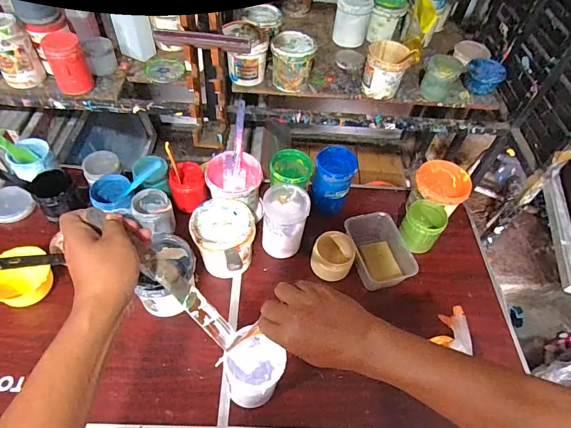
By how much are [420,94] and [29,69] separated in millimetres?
1084

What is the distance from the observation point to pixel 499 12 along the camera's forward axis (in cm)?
121.0

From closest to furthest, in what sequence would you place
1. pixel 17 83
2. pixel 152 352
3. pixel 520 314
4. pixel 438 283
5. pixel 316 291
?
1. pixel 316 291
2. pixel 152 352
3. pixel 438 283
4. pixel 17 83
5. pixel 520 314

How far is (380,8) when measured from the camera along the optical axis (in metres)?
1.214

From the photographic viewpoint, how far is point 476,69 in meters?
1.147

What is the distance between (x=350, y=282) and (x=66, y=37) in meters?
0.909

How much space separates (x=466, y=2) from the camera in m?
1.413

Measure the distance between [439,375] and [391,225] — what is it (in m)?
0.562

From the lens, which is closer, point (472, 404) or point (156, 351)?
point (472, 404)

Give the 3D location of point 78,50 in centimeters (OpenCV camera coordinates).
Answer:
(-52.3, -41.4, 95.3)

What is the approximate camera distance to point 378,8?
1.215 meters

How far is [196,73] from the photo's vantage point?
91.6 centimetres

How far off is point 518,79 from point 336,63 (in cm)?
55.1

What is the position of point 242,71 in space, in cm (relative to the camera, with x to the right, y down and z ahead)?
(-12.4, -40.7, 107.7)

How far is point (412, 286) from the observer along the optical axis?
84.6 cm

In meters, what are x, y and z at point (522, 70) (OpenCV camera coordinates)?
(0.708, -0.430, 1.126)

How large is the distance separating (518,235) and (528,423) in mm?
1620

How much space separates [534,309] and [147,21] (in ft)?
5.739

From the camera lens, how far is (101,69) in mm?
1063

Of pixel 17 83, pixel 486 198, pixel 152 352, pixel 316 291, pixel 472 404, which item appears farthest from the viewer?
pixel 486 198

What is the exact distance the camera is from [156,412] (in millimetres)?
653

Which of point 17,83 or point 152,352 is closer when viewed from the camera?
point 152,352

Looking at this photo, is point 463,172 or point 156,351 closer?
point 156,351
